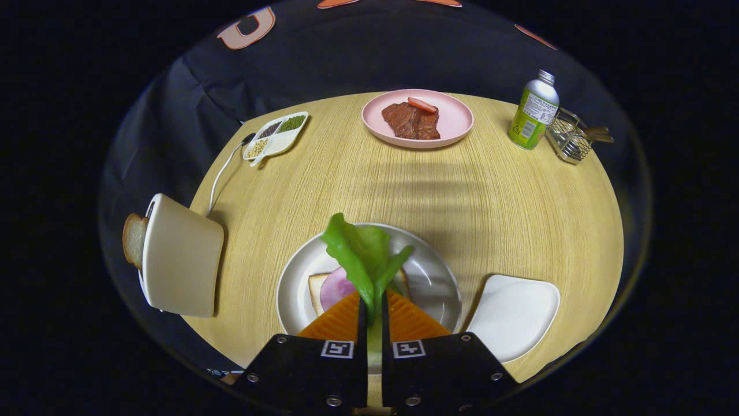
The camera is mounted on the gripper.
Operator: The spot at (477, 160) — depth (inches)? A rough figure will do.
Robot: 10 in or so.
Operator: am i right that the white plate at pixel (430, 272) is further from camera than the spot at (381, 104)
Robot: nope
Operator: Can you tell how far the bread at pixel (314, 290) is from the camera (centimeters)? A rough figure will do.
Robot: Looks like 19 cm.
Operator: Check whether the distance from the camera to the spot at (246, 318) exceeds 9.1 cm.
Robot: yep
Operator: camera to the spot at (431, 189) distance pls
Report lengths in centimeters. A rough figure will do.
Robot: Estimated at 25 cm.
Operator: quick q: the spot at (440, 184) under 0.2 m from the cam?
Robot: nope
